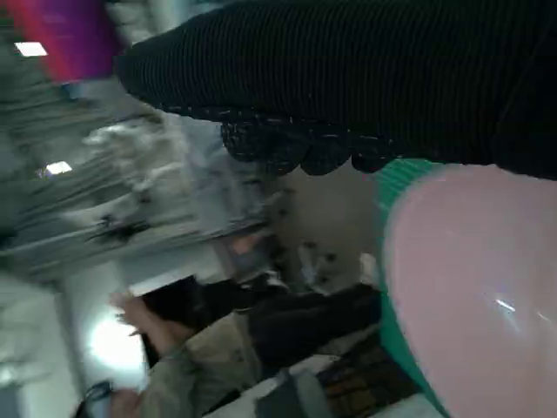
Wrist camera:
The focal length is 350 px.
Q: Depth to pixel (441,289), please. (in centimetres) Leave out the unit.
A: 26.8
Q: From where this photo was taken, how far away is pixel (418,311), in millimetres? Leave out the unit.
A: 268
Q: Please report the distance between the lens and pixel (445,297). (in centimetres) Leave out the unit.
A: 26.8
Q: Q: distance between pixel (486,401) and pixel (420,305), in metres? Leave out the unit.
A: 0.071
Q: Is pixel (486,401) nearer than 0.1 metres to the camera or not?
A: Nope.
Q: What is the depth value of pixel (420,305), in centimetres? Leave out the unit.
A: 26.9
